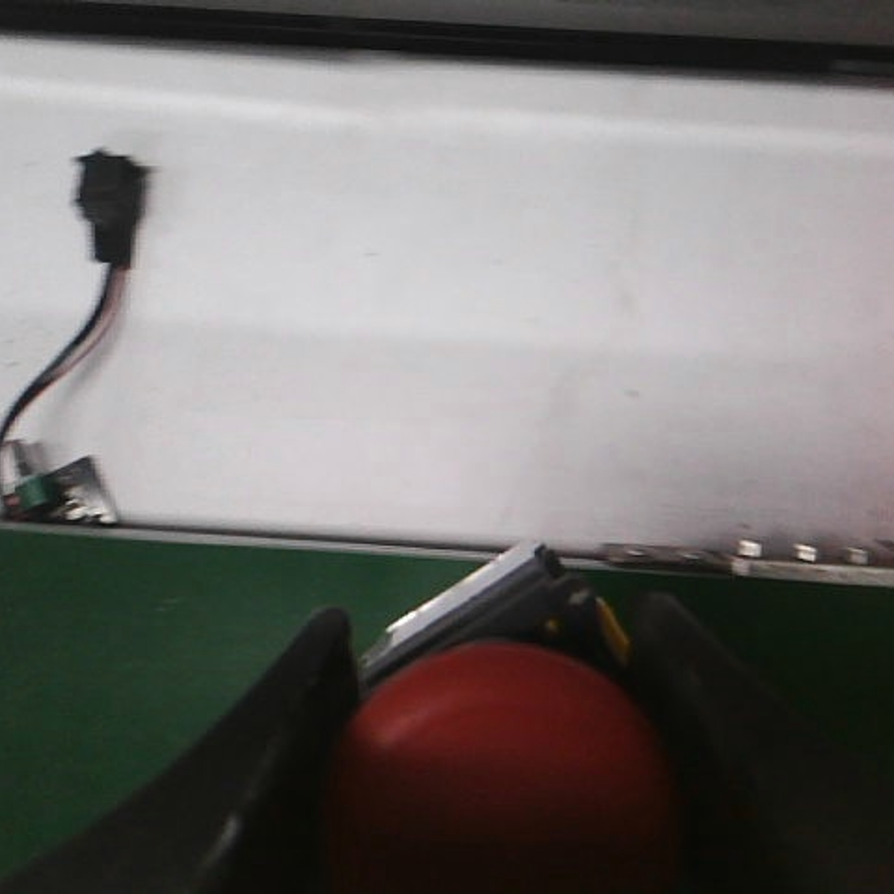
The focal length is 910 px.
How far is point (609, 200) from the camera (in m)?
0.328
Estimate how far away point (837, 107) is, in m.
0.323
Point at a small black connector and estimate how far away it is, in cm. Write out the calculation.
Position in the image: (110, 187)
Endpoints: (100, 260), (113, 154)
Apparent size = √((113 − 100)² + (260 − 154)²) = 107 px
Real size ≈ 3.8 cm
Distance = focal length × real size ÷ apparent size = 910 × 3.8 ÷ 107 = 32.3 cm
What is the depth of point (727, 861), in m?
0.079
